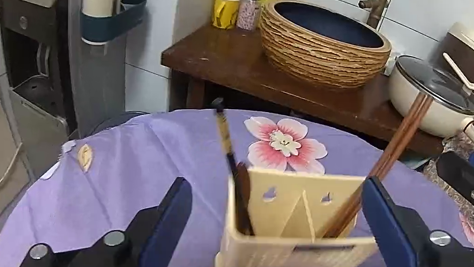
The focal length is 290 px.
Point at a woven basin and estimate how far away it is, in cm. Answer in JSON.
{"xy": [310, 42], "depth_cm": 64.1}
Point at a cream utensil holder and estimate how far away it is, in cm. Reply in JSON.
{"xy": [284, 263], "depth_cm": 20.9}
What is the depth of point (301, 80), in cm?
72.7
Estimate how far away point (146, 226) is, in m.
0.082
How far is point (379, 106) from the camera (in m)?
0.749
